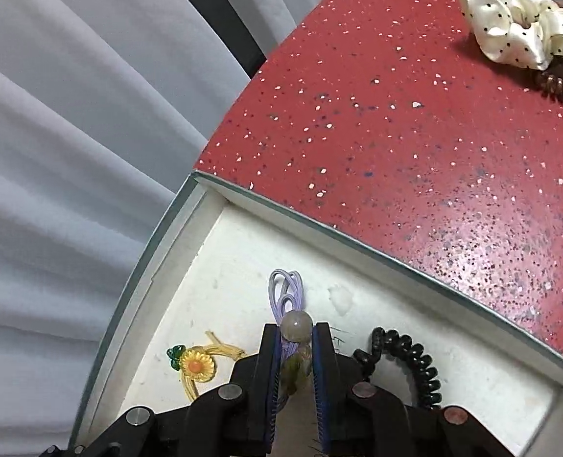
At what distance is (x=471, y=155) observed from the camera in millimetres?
129

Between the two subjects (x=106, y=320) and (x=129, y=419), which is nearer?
(x=129, y=419)

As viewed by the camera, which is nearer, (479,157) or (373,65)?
(479,157)

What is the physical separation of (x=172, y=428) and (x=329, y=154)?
5.79 inches

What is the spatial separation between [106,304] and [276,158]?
0.373 m

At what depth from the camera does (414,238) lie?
0.127 metres

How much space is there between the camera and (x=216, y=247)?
0.167 metres

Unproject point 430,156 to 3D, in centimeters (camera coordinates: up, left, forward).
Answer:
(3.9, -7.5, 13.8)

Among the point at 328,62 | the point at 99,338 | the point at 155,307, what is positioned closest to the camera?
the point at 155,307

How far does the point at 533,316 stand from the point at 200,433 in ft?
0.440

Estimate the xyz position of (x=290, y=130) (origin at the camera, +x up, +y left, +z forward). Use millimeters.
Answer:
(61, -5, 180)

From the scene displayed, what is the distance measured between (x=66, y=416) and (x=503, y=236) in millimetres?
537

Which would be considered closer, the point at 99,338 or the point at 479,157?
the point at 479,157

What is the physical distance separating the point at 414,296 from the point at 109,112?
33.6cm

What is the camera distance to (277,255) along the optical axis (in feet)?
0.488

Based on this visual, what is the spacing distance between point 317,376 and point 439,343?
0.056 m

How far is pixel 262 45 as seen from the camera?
0.476 metres

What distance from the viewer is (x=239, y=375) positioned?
8.7 cm

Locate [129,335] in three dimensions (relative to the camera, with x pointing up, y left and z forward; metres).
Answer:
(-0.061, 0.090, 0.152)

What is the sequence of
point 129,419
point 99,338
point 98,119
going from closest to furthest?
point 129,419, point 98,119, point 99,338

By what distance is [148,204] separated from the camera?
352 mm

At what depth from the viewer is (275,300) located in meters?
0.140

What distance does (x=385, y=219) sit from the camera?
0.136 metres
